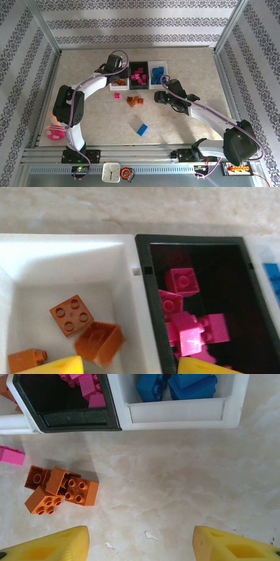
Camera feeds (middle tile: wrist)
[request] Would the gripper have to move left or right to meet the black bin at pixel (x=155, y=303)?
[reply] Going by the photo, right.
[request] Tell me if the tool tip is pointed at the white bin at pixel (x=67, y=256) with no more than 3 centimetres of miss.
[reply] No
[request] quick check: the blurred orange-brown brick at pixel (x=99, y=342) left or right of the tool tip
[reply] Going by the photo, left.
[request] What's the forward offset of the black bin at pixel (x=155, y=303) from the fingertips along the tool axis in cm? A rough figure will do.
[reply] About 6 centimetres along the axis.
